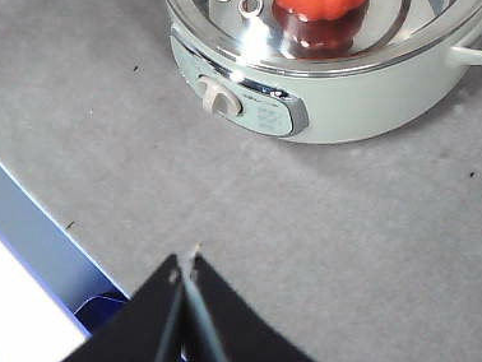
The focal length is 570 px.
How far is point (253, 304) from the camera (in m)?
0.449
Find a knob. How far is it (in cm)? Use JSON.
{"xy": [221, 101], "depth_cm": 41.5}
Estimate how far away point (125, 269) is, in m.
0.479
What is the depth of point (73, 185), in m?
0.515
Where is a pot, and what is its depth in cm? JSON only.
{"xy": [346, 79], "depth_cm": 35.5}
